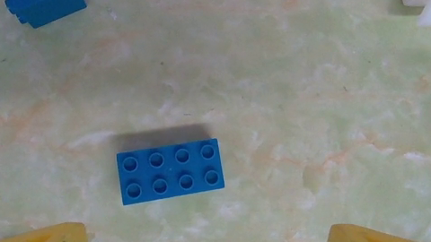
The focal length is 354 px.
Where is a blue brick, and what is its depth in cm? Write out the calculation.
Position in the image: (171, 172)
Opposite edges: (118, 179), (221, 164)
Size in pixels = sqrt((221 - 118)**2 + (179 - 164)**2) = 104 px
Real size ~ 6.4 cm
Depth = focal length * real size / size in pixels = 354 * 6.4 / 104 = 21.8 cm
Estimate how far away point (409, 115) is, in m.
0.268
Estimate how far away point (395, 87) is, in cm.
26.9
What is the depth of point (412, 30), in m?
0.277
